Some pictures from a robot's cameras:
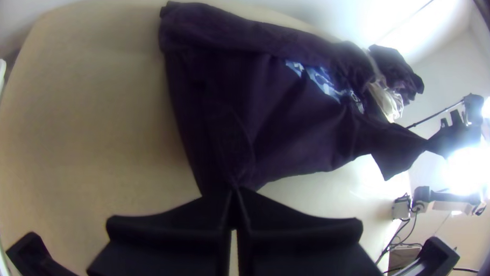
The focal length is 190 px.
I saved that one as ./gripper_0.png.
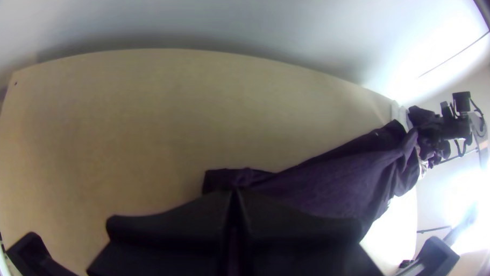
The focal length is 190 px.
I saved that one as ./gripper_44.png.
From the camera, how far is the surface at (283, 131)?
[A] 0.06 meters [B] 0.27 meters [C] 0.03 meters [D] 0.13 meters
B
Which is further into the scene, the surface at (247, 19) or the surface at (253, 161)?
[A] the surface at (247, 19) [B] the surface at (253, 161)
A
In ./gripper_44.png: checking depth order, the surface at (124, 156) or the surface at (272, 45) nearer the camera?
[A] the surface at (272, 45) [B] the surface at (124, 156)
B
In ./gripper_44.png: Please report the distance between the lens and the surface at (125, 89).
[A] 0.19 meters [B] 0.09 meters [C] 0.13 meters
A
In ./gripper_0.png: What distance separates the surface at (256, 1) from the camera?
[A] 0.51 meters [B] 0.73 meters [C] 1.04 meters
A
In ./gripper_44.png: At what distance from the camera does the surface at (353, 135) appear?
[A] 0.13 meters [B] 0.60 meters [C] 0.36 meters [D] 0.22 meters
C
